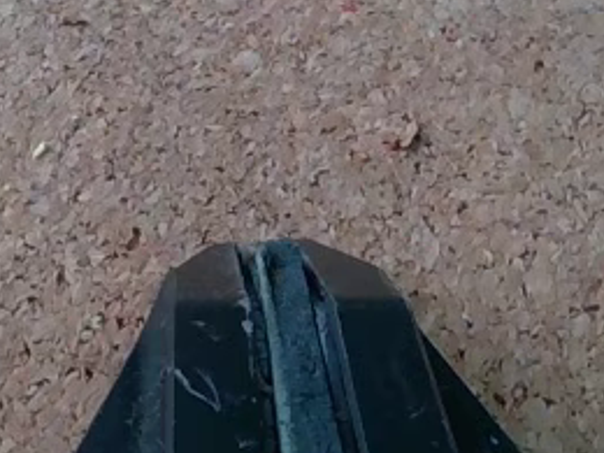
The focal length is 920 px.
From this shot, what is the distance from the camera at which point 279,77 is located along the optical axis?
125 millimetres

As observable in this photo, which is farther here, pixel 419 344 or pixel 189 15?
pixel 189 15

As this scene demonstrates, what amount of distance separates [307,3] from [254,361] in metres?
0.071

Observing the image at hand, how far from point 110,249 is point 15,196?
0.57 inches

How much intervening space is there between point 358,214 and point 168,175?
0.080 feet

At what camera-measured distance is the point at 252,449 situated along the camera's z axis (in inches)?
2.60

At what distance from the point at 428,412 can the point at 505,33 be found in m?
0.077

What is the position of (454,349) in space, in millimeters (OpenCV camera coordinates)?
(17, 14, 109)

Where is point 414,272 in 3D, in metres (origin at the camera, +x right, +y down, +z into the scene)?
(0.013, 0.006, 0.113)

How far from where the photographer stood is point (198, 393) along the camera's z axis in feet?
0.232

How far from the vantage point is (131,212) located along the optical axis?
0.369 ft

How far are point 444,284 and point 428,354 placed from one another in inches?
1.33

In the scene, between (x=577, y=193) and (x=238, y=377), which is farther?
(x=577, y=193)

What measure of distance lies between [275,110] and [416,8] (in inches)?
1.08

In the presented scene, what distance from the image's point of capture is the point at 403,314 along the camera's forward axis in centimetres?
8.3

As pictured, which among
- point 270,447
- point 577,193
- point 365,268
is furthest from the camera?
point 577,193

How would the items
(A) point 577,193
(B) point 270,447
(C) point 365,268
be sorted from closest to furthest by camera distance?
(B) point 270,447 < (C) point 365,268 < (A) point 577,193

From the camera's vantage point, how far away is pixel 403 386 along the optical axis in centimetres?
7.2

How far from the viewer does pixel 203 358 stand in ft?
0.247

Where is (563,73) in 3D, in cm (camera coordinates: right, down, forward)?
(3.5, -2.1, 13.0)

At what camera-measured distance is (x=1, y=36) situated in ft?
0.406

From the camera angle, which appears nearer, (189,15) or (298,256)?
(298,256)

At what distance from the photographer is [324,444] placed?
0.220 feet
